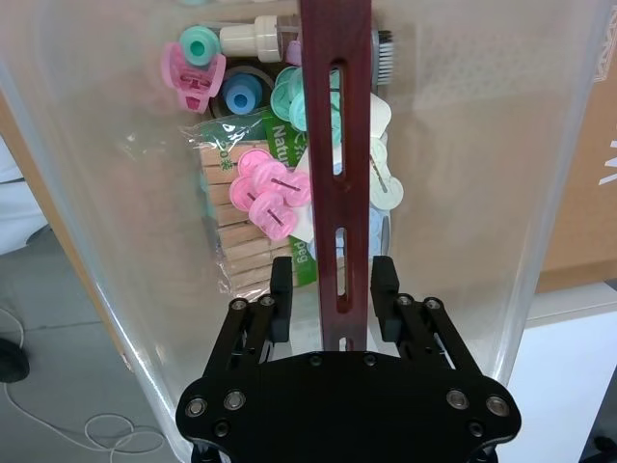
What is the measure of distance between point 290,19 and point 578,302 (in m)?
0.395

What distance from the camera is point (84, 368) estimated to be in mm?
1021

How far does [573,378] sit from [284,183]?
1.367 ft

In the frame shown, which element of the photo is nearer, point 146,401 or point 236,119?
point 236,119

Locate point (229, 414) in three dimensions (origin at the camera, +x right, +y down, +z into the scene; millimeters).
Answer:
(-22, 51, 106)

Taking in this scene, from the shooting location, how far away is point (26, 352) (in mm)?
972

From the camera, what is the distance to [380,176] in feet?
0.845

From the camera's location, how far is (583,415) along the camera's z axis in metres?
0.467

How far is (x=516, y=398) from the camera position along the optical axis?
0.432 metres

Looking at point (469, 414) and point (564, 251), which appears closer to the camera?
point (469, 414)

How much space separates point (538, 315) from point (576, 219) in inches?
4.10

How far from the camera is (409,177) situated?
0.319 metres

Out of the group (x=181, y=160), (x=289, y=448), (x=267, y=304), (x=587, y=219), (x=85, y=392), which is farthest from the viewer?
(x=85, y=392)

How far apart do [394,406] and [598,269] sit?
40.8 cm

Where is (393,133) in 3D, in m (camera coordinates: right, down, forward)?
(0.069, -0.078, 0.297)

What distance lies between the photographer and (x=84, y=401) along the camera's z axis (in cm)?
108.2

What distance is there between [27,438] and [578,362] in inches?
56.20

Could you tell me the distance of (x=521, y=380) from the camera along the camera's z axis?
41.6 cm

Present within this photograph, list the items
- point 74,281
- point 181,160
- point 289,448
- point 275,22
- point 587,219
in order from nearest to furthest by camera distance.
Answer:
1. point 289,448
2. point 275,22
3. point 181,160
4. point 587,219
5. point 74,281

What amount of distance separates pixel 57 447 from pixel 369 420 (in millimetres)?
1455

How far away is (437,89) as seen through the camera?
282 mm

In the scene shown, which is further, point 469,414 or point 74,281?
point 74,281

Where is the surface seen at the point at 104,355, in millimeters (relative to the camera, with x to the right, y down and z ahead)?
(-542, 330, 1006)
